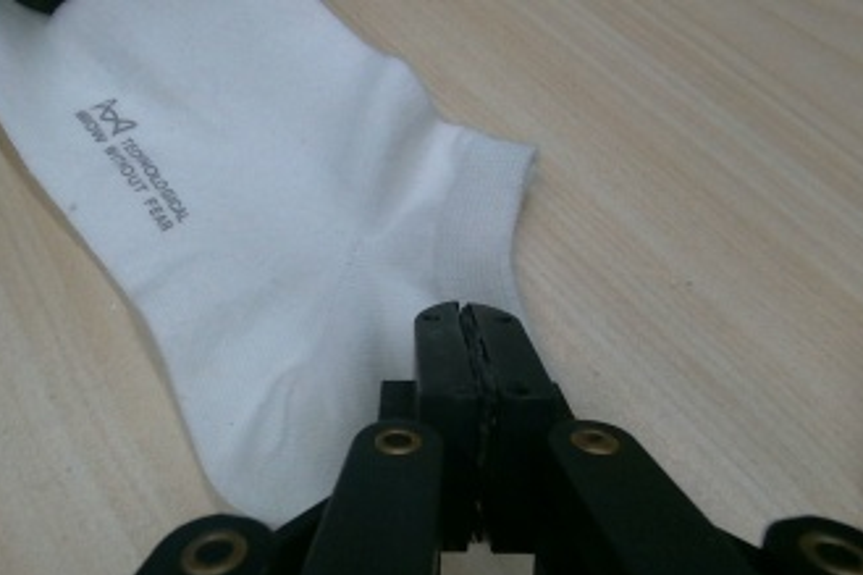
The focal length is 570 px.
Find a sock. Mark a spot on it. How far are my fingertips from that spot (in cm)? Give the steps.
Where the fingertips would meet: pixel (456, 348), depth ≈ 11.2 cm
Sock: pixel (289, 211), depth ≈ 11.3 cm
Forward = object depth − fingertip depth = 11.3 − 11.2 = 0.1 cm
Right of the fingertips ≈ -3.3 cm
Down from the fingertips ≈ -2.7 cm
Total distance = √(forward² + right² + down²) = √(0.1² + (-3.3)² + (-2.7)²) = 4.3 cm
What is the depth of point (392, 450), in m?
0.07
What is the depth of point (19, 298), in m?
0.12
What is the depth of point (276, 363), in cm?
9.6
